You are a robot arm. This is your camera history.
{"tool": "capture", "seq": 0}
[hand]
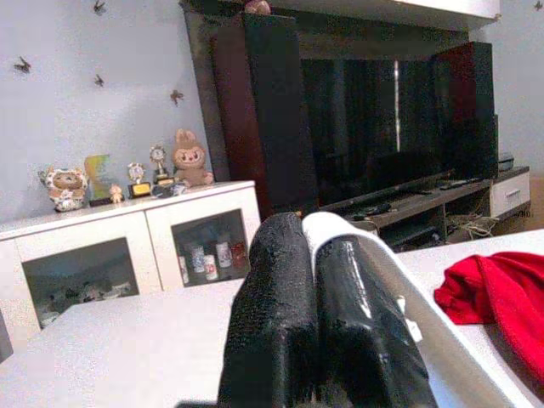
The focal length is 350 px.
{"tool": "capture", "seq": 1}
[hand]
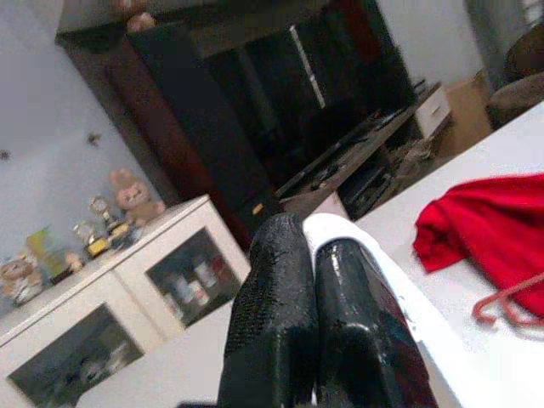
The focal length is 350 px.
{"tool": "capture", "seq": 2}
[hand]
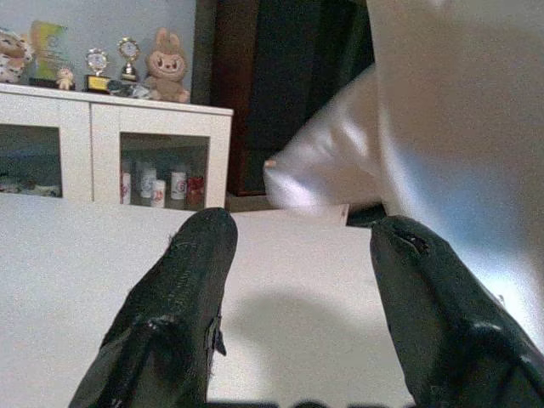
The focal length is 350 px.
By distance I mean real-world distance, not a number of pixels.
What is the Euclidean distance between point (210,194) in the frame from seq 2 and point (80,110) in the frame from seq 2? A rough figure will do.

Around 422 mm

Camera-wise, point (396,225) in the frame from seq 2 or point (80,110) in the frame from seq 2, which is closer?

Point (396,225) in the frame from seq 2

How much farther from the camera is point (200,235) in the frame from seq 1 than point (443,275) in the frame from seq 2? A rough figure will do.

1153 mm

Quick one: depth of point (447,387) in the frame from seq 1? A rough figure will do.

Around 72 mm

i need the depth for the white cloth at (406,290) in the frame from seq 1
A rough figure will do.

Around 81 mm

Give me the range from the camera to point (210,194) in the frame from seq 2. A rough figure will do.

Around 1102 mm

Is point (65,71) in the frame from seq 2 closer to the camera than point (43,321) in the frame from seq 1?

No

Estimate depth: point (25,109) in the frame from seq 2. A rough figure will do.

Around 802 mm

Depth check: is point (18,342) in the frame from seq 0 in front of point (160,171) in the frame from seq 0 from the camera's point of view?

Yes

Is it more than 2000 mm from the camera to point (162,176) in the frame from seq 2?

No

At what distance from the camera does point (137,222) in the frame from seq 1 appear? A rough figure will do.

Around 1372 mm

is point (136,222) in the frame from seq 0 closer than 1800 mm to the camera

Yes

